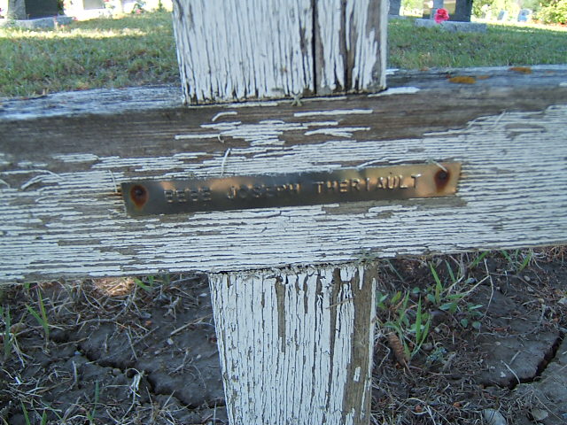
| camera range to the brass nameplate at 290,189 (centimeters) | 29.1 |
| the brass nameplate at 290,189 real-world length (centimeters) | 13.8 |
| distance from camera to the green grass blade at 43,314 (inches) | 20.1 |
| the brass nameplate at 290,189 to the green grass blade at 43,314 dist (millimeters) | 294 |
